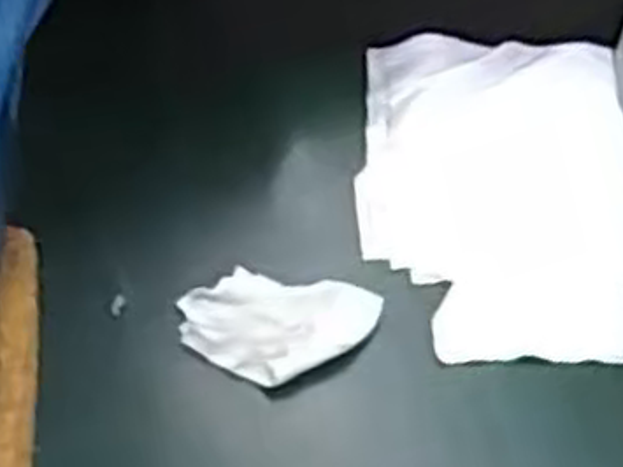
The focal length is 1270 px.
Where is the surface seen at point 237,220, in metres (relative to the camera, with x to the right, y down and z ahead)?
(-0.028, -0.005, 0.489)

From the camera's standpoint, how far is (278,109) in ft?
1.706

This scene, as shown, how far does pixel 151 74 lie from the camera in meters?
0.520

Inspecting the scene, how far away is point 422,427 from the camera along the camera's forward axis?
0.431 m

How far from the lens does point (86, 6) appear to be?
1.674ft

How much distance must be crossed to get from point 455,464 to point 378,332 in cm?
5.5

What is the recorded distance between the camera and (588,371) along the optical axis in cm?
44.8

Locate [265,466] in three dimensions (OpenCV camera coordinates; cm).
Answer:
(-1.5, 7.6, 41.9)

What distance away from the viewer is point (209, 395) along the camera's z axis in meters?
0.437

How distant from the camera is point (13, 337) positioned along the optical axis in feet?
1.465

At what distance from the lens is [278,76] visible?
51.9 cm

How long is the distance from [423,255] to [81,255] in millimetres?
128

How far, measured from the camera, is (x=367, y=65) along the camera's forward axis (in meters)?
0.520

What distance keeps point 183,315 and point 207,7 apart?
132mm

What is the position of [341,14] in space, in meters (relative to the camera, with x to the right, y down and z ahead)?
(0.012, -0.088, 0.511)
